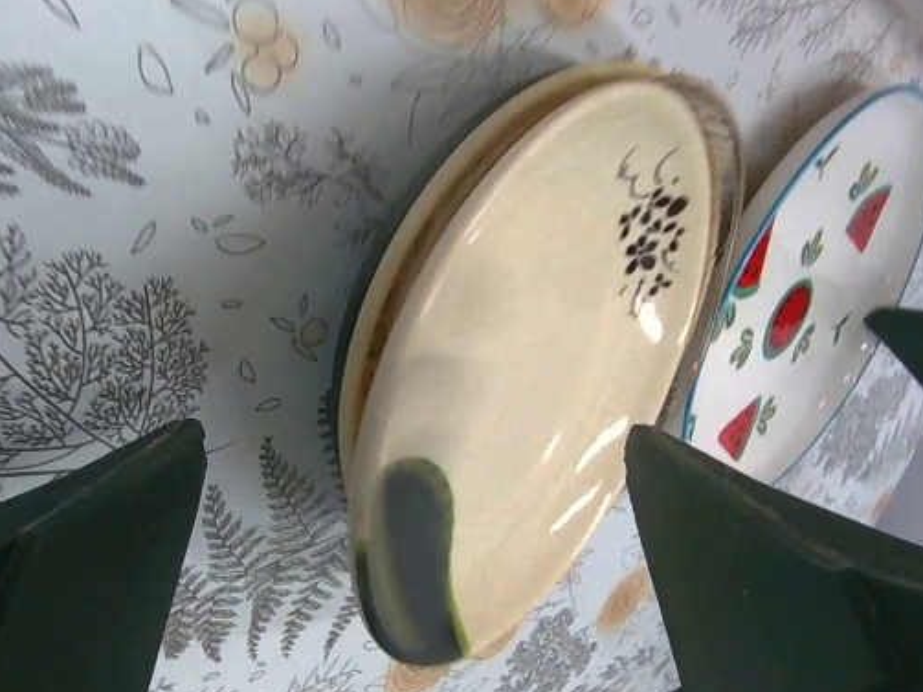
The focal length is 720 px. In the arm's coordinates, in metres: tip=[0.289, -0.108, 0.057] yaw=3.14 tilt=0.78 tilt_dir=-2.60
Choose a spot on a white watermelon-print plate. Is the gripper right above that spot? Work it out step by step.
White watermelon-print plate: pixel (835, 223)
Spot straight below the gripper: (298, 359)
Error right in the image ≈ 0.287 m
Error up in the image ≈ -0.024 m (measured parallel to the ground, though from here the point appears above the landing spot)
Image right, in the arm's axes = (cos(yaw), sin(yaw)) = (cos(3.14), sin(3.14)) = (-1.000, 0.002)
Image up, in the arm's axes = (-sin(yaw), cos(yaw)) = (-0.002, -1.000)
Move = error right × image right + error up × image up = 0.287 × (-1.000, 0.002) + (-0.024) × (-0.002, -1.000) = (-0.287, 0.025) m
Goal = tip + move = (0.289, -0.108) + (-0.287, 0.025) = (0.002, -0.083) m
Distance to move = √((-0.287)² + 0.025²) = 0.288 m
Lined up (within 0.02 m)? 0.288 ≥ 0.02, so no
